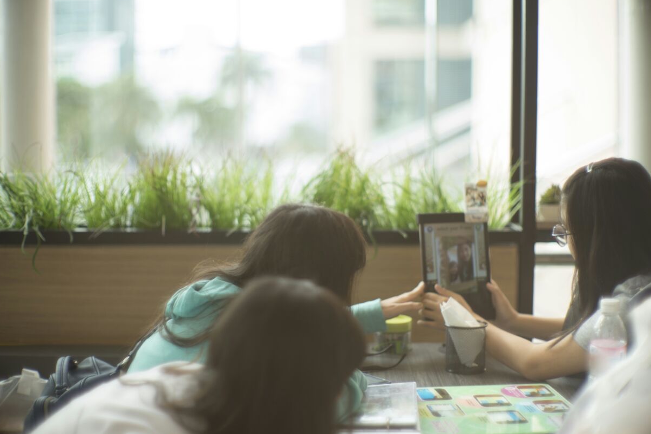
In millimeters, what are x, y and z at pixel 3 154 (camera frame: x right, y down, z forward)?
(-1552, -301, 2867)

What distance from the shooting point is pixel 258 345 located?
0.78 metres

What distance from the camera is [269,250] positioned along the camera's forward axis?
1.35 m

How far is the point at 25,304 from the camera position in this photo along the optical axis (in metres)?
2.27

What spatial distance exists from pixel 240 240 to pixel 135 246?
0.40 m

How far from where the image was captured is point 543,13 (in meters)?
2.84

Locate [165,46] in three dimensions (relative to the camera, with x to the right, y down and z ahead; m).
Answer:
(-1.81, -1.94, 6.75)

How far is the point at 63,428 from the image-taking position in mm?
787

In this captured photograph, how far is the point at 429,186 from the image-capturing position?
2298 mm

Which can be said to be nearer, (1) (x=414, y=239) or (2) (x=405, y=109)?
(1) (x=414, y=239)

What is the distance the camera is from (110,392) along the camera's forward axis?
0.84m

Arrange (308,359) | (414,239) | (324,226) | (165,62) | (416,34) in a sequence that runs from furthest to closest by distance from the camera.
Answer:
1. (416,34)
2. (165,62)
3. (414,239)
4. (324,226)
5. (308,359)

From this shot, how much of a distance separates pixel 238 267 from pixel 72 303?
1.17 m

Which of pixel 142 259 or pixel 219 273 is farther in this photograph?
pixel 142 259

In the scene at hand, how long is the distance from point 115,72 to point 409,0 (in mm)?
4115

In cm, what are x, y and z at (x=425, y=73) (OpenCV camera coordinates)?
(140, -201, 840)

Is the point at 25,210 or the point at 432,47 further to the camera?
the point at 432,47

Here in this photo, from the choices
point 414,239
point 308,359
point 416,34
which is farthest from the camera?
point 416,34

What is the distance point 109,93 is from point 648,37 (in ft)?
19.9

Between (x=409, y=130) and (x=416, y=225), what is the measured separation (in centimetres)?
655

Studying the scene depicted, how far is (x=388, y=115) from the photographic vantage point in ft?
28.3

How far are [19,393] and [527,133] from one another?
6.36 feet

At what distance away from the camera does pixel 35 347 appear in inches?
87.2
